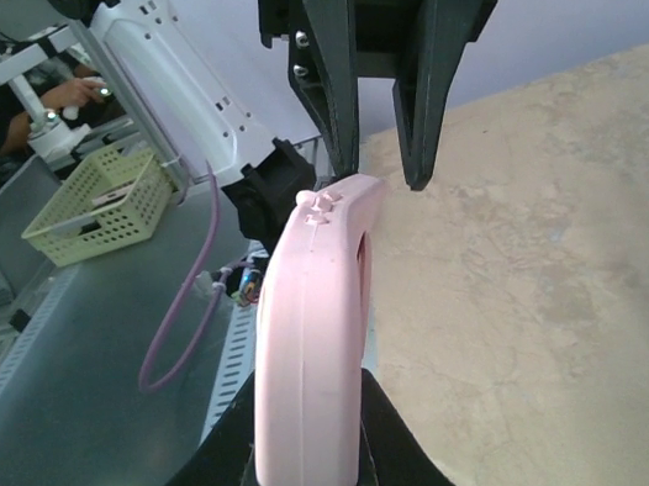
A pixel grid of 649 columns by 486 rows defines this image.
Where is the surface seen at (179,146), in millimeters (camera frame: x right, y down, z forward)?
(-254, -170, 834)

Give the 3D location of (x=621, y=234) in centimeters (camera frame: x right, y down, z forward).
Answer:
(26.6, -0.7, 43.8)

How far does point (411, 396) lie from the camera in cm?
39.9

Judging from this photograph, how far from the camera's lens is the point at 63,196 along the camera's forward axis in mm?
892

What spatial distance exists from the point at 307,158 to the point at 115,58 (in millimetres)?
339

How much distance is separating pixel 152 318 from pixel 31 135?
3.171ft

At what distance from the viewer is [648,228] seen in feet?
1.415

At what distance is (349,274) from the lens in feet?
0.232

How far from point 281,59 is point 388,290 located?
1.407ft

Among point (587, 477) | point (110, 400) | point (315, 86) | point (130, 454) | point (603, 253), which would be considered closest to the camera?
point (315, 86)

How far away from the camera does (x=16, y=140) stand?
50.49 inches

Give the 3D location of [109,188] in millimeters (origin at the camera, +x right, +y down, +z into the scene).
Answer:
(-453, -116, 998)

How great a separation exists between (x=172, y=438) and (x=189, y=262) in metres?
0.279

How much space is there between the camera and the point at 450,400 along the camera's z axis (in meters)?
0.383

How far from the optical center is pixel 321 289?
0.221 feet

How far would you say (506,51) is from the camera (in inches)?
28.08

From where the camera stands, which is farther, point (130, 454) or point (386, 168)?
point (386, 168)

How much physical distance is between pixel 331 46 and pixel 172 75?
12.08 inches

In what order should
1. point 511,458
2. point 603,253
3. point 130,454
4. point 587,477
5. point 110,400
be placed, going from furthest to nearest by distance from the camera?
point 110,400 > point 130,454 > point 603,253 > point 511,458 > point 587,477

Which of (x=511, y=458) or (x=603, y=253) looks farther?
(x=603, y=253)

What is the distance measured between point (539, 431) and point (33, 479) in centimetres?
48.2

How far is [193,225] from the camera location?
0.763 metres

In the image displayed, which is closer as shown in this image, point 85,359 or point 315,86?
point 315,86
